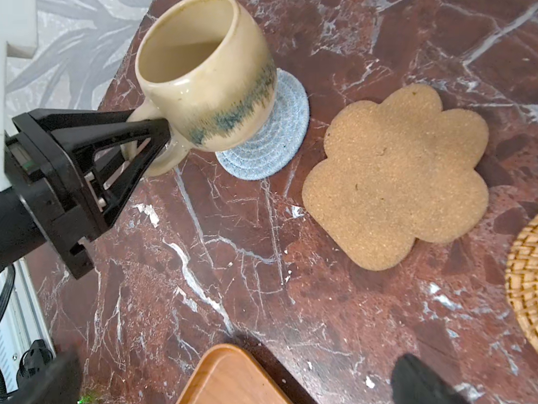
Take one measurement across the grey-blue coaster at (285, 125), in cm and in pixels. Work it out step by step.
Actual size ~ 9.7 cm
Edges: (238, 177), (304, 88)
Apparent size = sqrt((304 - 238)**2 + (177 - 88)**2) = 111 px
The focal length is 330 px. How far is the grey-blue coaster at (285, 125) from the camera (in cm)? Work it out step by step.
Distance from the camera = focal length * actual size / apparent size = 330 * 9.7 / 111 = 28.8 cm
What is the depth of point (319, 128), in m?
0.281
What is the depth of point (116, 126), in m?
0.206
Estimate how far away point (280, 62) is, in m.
0.320
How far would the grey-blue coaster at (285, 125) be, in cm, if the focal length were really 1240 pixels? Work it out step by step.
Distance from the camera = focal length * actual size / apparent size = 1240 * 9.7 / 111 = 108.4 cm
